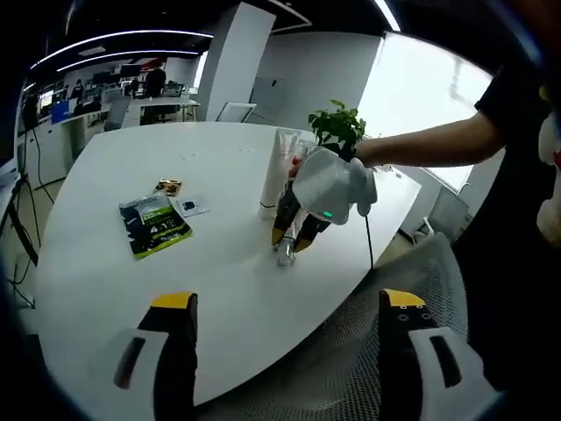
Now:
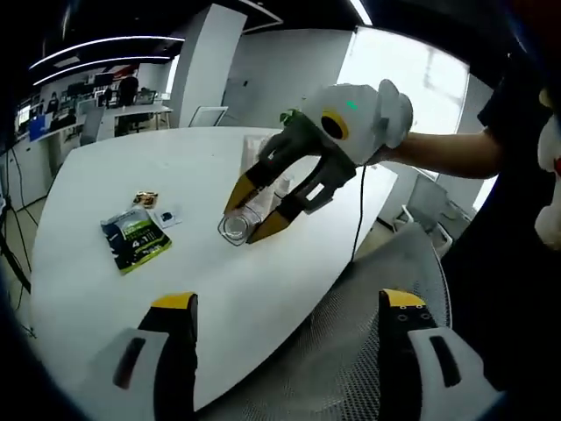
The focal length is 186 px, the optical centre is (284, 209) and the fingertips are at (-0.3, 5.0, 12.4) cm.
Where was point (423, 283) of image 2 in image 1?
[446, 292]
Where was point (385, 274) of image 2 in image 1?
[405, 283]
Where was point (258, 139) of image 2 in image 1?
[290, 134]
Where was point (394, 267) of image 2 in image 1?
[415, 276]
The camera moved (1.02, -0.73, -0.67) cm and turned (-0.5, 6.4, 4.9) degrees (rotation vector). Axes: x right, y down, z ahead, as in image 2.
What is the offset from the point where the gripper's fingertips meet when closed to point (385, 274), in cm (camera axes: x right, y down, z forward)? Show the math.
In image 1: (405, 283)
Lens distortion: too large to triangulate
Depth ~ 26.5 cm
Right of the camera ~ 17.0 cm
Down from the camera ~ 11.0 cm
Offset = (right, down, depth) - fingertips = (17.0, 11.0, 26.5) - (-0.3, 5.0, 12.4) = (17.3, 6.0, 14.1) cm
Would closing now pinch that exact spot? no
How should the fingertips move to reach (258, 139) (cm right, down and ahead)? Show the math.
In image 1: (290, 134)
Lens distortion: small
Without the rotation = (290, 134) rotated by (0.5, -6.4, -4.9) degrees = (263, 132)
Shift in y = 132 - 139 = -7 px, too small to triangulate
Depth ~ 31.3 cm
Right of the camera ~ -4.7 cm
Down from the camera ~ -12.6 cm
Offset = (right, down, depth) - fingertips = (-4.7, -12.6, 31.3) - (-0.3, 5.0, 12.4) = (-4.4, -17.6, 18.9) cm
Would closing now pinch that exact spot? no
